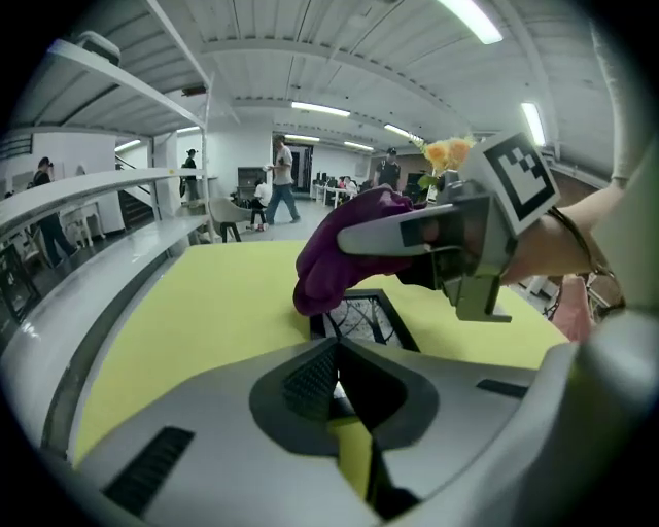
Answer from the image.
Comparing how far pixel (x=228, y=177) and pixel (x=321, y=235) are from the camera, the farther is pixel (x=228, y=177).
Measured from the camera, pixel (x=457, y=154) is 7.1 in away.
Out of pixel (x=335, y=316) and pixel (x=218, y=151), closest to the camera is pixel (x=335, y=316).
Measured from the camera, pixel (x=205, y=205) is 46.7 in away.
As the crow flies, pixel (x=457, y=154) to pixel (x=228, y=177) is 211.5 in.
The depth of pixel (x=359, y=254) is 5.6 in.
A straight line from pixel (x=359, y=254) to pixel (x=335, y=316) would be 3.6 in long.
